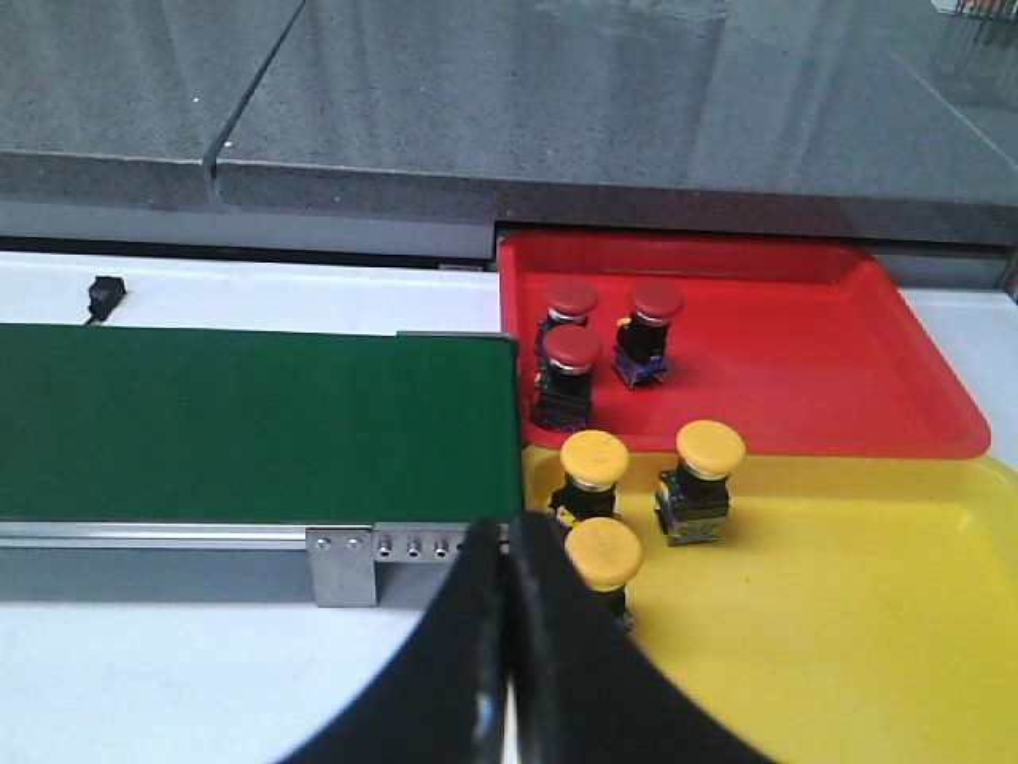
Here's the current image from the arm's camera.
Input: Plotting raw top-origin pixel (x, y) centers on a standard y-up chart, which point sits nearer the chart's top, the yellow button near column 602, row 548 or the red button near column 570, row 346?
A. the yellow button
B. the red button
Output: A
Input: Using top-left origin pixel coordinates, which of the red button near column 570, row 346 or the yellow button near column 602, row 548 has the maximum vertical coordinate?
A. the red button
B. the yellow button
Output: B
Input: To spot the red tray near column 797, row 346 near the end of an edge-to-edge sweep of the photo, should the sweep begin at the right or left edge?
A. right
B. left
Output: B
